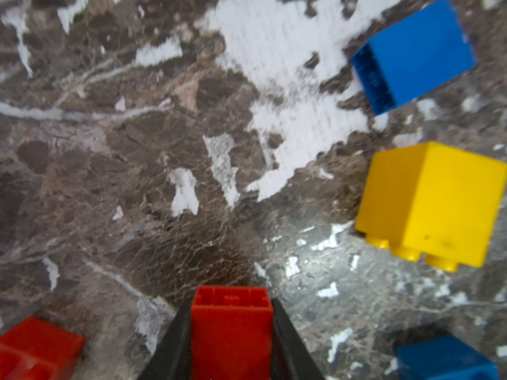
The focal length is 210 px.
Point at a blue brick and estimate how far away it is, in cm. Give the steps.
Pixel: (416, 54)
Edges: (394, 24), (430, 90)
Span in pixels = √((430 - 394)² + (90 - 24)²) = 75 px
Physical span ≈ 3.1 cm
Depth = focal length · physical span / span in pixels = 210 · 3.1 / 75 = 8.7 cm
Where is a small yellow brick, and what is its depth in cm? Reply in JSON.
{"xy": [435, 187], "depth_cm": 8.0}
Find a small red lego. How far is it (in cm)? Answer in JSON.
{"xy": [35, 351], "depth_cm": 9.7}
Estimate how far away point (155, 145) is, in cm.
11.1
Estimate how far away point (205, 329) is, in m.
0.083
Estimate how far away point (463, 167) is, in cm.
8.0
